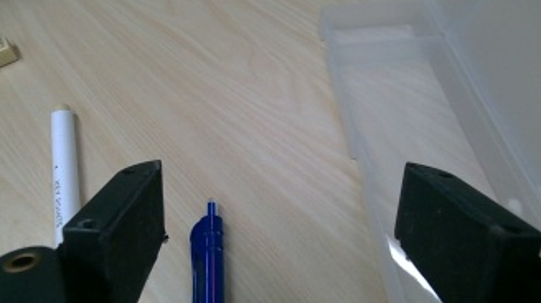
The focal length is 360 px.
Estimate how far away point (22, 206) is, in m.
0.198
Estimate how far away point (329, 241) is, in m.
0.176
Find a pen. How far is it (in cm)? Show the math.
Position in the image: (208, 231)
Edges: (193, 277), (223, 276)
Size in pixels = sqrt((223 - 193)^2 + (277 - 276)^2) = 30 px
True size ≈ 1.4 cm
Distance from the camera = focal length * true size / size in pixels = 360 * 1.4 / 30 = 16.8 cm
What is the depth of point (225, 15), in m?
0.285
